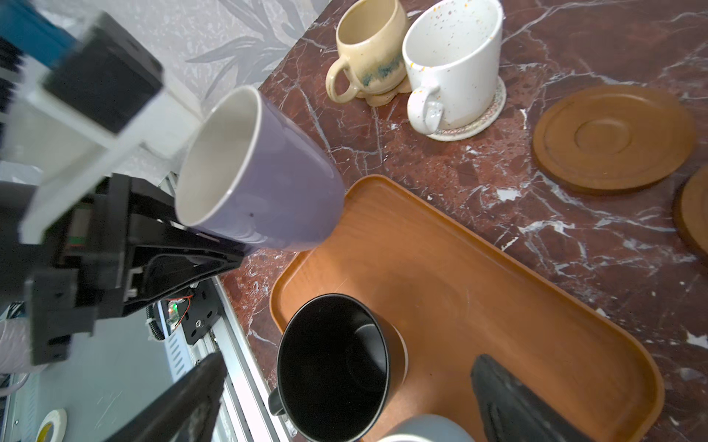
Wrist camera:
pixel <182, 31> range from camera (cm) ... 49.8
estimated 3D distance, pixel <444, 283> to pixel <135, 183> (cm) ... 26.6
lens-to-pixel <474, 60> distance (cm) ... 22.4
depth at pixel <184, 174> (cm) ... 17.2
